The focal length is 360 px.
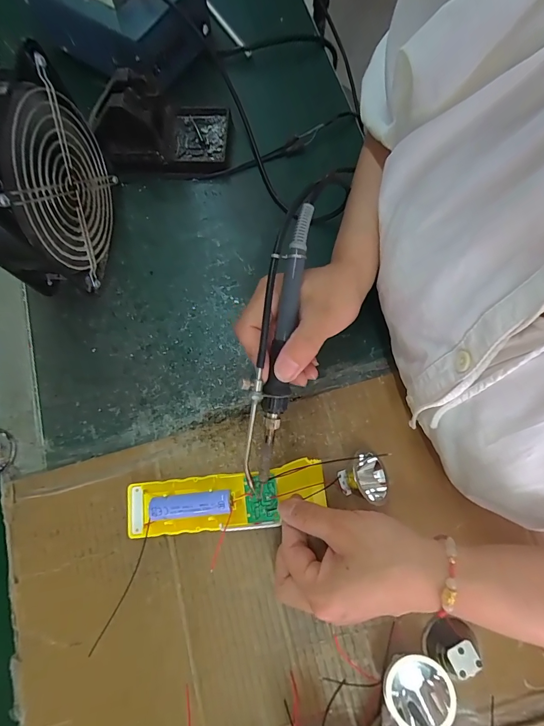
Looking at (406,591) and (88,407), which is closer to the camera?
(406,591)

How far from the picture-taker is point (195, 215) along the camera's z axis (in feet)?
1.253

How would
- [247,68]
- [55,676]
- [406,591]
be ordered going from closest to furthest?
[406,591], [55,676], [247,68]

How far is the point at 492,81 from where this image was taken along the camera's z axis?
17.3 cm

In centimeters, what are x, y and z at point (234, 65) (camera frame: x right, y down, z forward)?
(-4.2, -33.5, 40.9)

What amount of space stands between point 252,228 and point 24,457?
308 millimetres

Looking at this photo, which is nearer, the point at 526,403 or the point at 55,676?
the point at 526,403

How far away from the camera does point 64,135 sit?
0.913 ft

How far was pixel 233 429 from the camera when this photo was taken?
0.326 meters

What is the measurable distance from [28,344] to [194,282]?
16.7 centimetres

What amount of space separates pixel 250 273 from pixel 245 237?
0.142 ft

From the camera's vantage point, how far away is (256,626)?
28.5 centimetres

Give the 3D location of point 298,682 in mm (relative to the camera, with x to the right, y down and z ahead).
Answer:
(20, 242, 276)

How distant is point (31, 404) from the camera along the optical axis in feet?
1.086

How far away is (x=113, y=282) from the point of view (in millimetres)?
362

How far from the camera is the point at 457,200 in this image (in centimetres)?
20.5

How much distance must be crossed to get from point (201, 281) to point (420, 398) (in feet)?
0.767

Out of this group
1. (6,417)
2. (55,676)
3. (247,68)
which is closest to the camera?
(55,676)

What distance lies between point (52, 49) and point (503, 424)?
0.527 metres

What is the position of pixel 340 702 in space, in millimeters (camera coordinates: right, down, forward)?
(51, 254, 271)

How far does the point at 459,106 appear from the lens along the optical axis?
0.190m

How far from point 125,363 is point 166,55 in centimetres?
30.1

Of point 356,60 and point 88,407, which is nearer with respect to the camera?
point 88,407
